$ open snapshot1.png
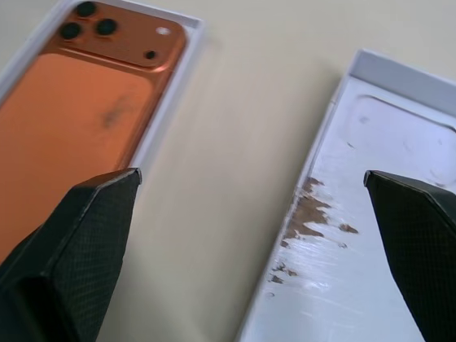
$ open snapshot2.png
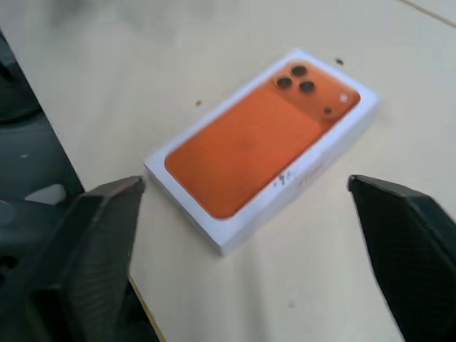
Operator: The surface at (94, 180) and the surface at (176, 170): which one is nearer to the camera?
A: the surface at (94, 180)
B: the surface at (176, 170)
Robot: B
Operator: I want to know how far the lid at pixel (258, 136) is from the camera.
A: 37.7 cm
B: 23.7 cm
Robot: B
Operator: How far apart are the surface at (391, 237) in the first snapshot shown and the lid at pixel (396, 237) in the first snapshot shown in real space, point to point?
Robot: 0.3 cm.
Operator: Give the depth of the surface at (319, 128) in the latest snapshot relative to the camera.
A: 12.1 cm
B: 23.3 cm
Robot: B
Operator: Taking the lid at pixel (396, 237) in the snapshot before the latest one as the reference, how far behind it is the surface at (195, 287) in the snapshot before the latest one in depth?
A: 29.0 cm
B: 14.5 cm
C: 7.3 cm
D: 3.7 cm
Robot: C
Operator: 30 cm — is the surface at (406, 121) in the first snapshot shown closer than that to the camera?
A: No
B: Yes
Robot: B
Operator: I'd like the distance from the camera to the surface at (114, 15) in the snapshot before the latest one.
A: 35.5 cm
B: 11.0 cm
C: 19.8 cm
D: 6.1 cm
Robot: C
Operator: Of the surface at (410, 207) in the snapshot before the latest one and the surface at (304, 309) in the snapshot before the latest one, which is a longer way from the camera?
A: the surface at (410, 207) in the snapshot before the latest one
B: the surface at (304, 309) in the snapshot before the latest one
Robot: B
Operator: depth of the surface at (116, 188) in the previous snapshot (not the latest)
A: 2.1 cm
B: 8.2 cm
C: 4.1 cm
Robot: B
